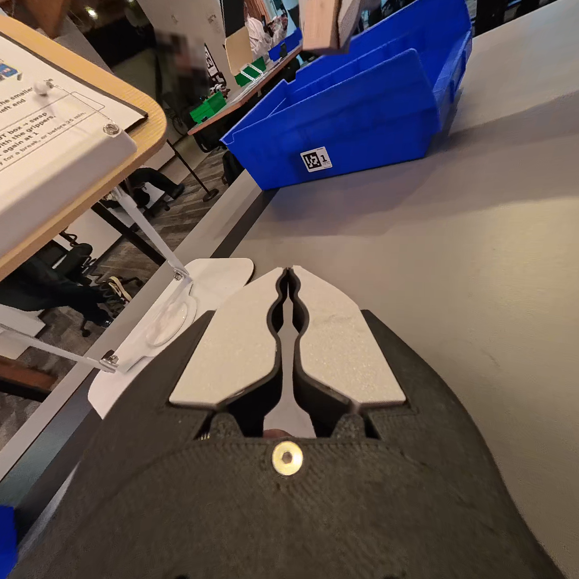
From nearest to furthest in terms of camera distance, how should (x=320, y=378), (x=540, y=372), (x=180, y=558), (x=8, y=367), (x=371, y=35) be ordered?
1. (x=180, y=558)
2. (x=320, y=378)
3. (x=540, y=372)
4. (x=371, y=35)
5. (x=8, y=367)

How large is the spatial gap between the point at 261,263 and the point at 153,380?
241 mm

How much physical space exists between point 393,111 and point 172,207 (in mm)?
4070

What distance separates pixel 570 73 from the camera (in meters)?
0.248

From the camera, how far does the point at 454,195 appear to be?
221 millimetres

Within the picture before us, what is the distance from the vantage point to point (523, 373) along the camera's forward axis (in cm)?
12.5

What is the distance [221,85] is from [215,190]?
1051 millimetres

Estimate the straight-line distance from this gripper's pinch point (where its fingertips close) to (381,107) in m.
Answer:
0.224

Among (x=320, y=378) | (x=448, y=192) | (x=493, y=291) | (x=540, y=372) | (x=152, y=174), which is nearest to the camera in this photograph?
(x=320, y=378)

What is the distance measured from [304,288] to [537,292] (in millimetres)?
145

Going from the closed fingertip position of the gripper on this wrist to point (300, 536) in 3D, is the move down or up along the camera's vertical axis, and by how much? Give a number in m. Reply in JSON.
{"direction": "down", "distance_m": 0.051}

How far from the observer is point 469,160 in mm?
239

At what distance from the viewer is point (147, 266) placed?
8.687 feet

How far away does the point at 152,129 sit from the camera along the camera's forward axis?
23.5 cm

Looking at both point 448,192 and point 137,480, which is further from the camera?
point 448,192

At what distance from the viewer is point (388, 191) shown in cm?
26.9

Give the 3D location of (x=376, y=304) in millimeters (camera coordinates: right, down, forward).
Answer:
(68, 11, 190)

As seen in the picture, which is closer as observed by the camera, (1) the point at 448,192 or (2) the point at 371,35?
(1) the point at 448,192

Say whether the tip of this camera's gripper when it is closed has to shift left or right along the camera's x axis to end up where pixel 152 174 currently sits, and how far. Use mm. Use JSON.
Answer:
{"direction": "left", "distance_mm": 2003}

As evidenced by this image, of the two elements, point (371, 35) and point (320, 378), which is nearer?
point (320, 378)

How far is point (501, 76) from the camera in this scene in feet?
0.991

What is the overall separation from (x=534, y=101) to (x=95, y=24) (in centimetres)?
822.7

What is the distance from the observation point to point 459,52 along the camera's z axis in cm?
28.0

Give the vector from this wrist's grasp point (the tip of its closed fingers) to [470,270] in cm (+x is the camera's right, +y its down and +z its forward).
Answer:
(12.8, -0.3, 2.9)

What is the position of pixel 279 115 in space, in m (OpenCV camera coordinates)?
(-0.012, -0.214, 0.298)

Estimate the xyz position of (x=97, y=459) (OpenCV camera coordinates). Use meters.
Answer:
(-0.041, 0.036, 0.052)

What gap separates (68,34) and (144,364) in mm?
8229
